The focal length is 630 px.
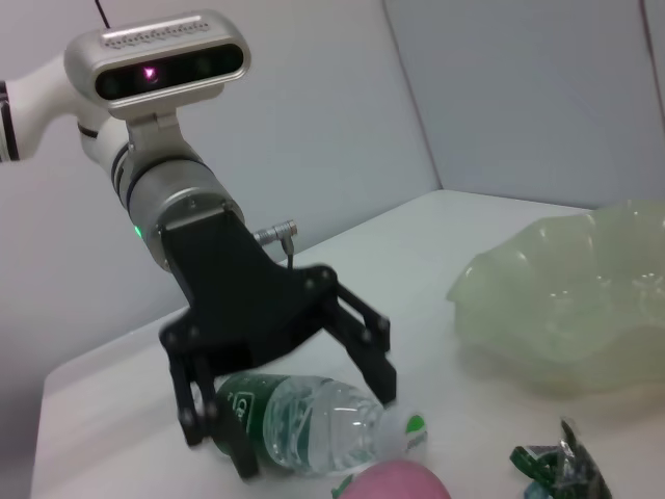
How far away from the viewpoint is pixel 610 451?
1.138 ft

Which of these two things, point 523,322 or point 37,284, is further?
point 37,284

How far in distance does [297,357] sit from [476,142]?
0.392 meters

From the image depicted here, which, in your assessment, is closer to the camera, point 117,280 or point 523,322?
point 523,322

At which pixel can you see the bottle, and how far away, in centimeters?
[302, 424], 39.4 centimeters

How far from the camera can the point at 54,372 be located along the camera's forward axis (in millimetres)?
779

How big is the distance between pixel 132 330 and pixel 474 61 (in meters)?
0.554

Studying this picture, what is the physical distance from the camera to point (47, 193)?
0.768m

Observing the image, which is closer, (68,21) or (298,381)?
(298,381)

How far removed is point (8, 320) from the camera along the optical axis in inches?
30.72

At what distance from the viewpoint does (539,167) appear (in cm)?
72.2

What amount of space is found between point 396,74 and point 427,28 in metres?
0.105

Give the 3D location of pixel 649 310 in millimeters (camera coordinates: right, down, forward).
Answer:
(223, 43, 456)

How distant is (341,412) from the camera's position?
1.271ft

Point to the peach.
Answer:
(400, 484)

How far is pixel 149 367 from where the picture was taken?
0.688 m

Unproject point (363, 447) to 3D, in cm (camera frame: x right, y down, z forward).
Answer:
(1.4, 11.7, 37.5)

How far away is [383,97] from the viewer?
0.889 m

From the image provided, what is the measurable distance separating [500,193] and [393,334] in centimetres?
33.3
